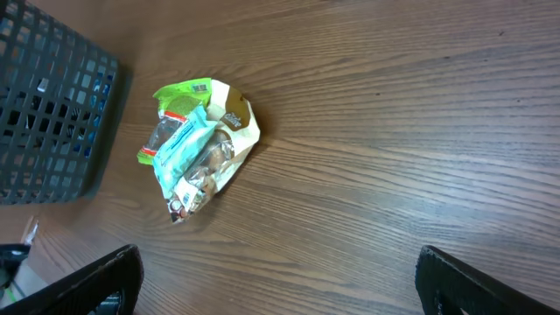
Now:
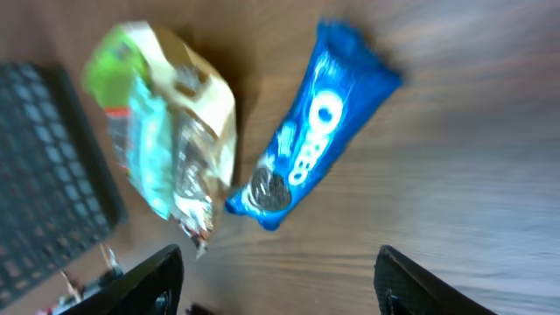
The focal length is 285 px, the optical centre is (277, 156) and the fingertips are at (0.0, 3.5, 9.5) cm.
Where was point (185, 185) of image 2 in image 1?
[194, 176]
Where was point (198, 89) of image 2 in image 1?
[238, 127]
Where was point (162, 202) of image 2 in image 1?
[171, 180]
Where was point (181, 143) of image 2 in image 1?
[207, 150]
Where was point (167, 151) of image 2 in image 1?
[197, 151]
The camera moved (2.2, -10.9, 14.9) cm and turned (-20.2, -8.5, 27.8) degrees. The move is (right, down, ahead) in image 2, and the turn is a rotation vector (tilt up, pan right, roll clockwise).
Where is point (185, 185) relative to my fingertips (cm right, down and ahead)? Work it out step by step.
Match in image 1: (194, 176)
Lens distortion: small
Without the rotation = (194, 176) rotated by (20.2, 8.5, -27.8) degrees = (231, 105)
Disparity in y = 105 − 185 = -80 px
Pixels from centre = 105 − 156 = -51 px
Depth = (focal length × move down − pixels from centre × move ahead) / disparity = (285 × (-10.9) − (-51) × 14.9) / (-80) = (-3106.5 − (-759.9)) / (-80) = -2346.6 / (-80) = 29.3 cm
Right of the camera = (x − centre x) × depth / focal length = (185 − 277) × 29.3 / 285 = -9.5 cm
Down from the camera = (y − centre y) × depth / focal length = (185 − 156) × 29.3 / 285 = 3.0 cm
Offset = (right, down, depth) − fingertips = (-9.5, 3.0, 29.3) − (0.0, 3.5, 9.5) = (-9.5, -0.5, 19.8) cm
Would the fingertips close on that exact spot? no
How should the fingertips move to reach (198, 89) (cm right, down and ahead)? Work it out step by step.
Match in image 1: (238, 127)
Lens distortion: small
Without the rotation = (238, 127) rotated by (20.2, 8.5, -27.8) degrees = (243, 36)
Disparity in y = 36 − 89 = -53 px
Pixels from centre = 36 − 156 = -120 px
Depth = (focal length × move down − pixels from centre × move ahead) / disparity = (285 × (-10.9) − (-120) × 14.9) / (-53) = (-3106.5 − (-1788)) / (-53) = -1318.5 / (-53) = 24.9 cm
Right of the camera = (x − centre x) × depth / focal length = (198 − 277) × 24.9 / 285 = -6.9 cm
Down from the camera = (y − centre y) × depth / focal length = (89 − 156) × 24.9 / 285 = -5.9 cm
Offset = (right, down, depth) − fingertips = (-6.9, -5.9, 24.9) − (0.0, 3.5, 9.5) = (-6.9, -9.4, 15.4) cm
Would the fingertips close on that exact spot? no
